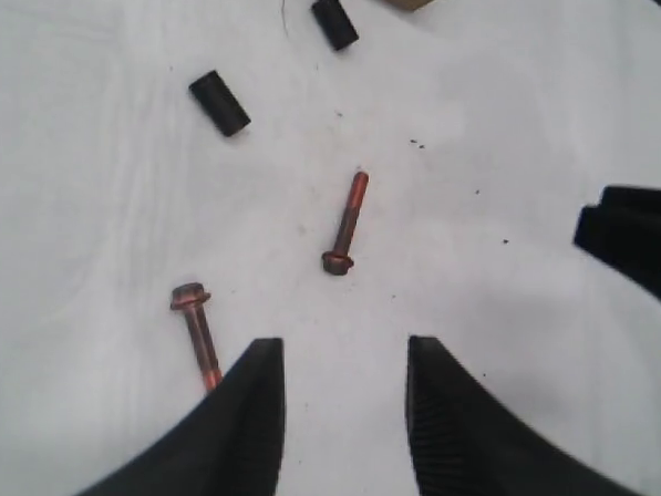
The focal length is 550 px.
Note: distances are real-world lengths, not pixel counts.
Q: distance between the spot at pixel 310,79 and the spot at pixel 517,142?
0.226 m
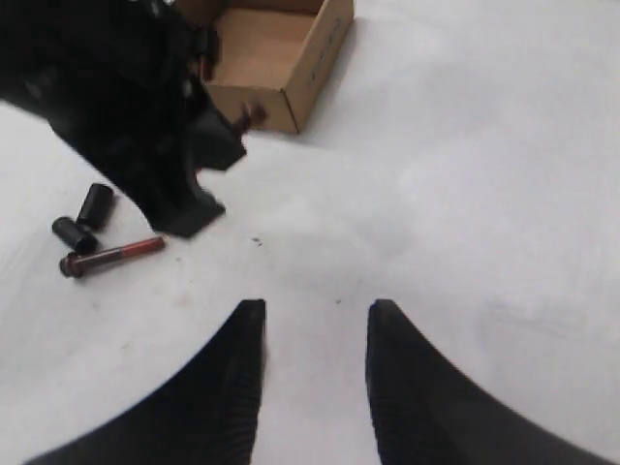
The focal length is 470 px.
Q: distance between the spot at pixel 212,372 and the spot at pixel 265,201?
0.301 m
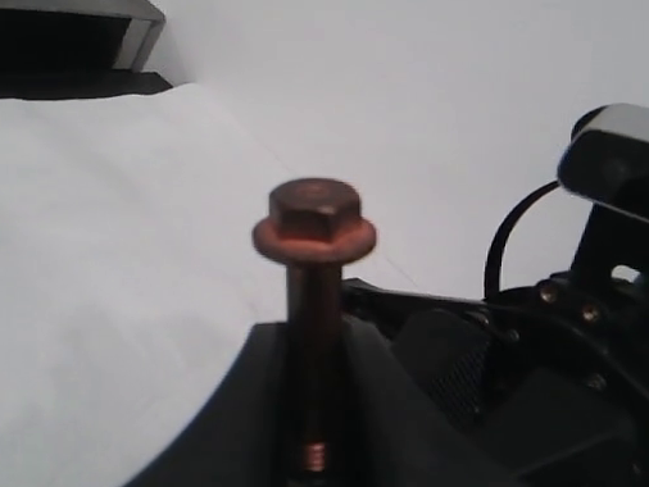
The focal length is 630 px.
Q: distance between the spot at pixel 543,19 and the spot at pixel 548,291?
0.490 m
